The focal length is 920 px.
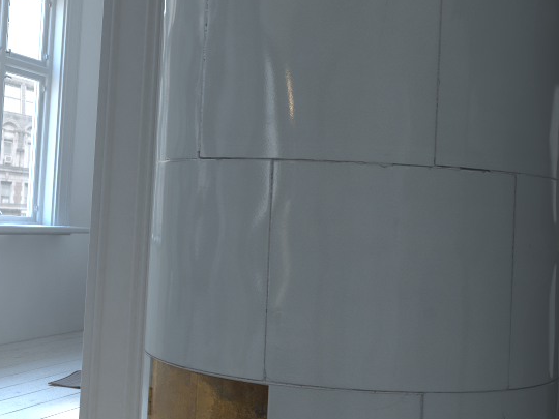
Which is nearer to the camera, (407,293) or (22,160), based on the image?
(407,293)

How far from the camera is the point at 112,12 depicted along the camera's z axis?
207 centimetres

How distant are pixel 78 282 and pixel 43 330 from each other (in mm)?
491

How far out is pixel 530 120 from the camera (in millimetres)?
1366

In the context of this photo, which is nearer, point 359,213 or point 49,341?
point 359,213

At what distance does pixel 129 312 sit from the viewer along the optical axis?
2.03 metres

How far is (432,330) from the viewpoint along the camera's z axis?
129cm

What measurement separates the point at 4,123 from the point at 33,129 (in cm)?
31

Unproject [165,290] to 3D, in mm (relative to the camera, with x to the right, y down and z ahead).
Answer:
(-180, 127, 1448)

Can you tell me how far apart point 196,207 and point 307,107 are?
0.24 metres

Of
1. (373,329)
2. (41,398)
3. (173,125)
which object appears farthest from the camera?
(41,398)

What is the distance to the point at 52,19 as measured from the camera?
612cm

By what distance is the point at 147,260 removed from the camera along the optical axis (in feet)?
6.62

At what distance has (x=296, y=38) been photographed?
1.30 metres

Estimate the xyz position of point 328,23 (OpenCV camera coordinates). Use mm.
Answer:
(69, -263, 1287)

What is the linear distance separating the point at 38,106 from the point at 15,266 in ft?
3.57

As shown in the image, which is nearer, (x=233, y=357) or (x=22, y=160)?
(x=233, y=357)

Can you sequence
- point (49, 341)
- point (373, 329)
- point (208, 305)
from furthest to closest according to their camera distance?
1. point (49, 341)
2. point (208, 305)
3. point (373, 329)

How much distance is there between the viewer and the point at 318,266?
1.28m

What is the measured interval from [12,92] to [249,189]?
4868mm

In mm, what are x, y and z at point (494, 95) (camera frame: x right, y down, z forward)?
(308, -164, 1321)

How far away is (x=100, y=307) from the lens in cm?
206

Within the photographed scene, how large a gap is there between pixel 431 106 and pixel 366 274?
9.9 inches
